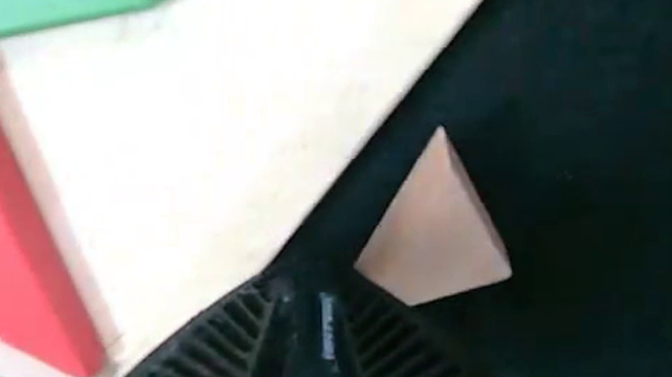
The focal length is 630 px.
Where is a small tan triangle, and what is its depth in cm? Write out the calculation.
Position in the image: (434, 231)
Opposite edges: (355, 265), (480, 199)
Size in the image = √((480 - 355)² + (265 - 199)²) = 141 px
Real size ≈ 2.6 cm
Depth = focal length · real size / size in the image = 630 · 2.6 / 141 = 11.6 cm
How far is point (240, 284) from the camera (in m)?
0.116
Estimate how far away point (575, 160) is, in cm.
10.6
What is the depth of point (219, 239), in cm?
11.5
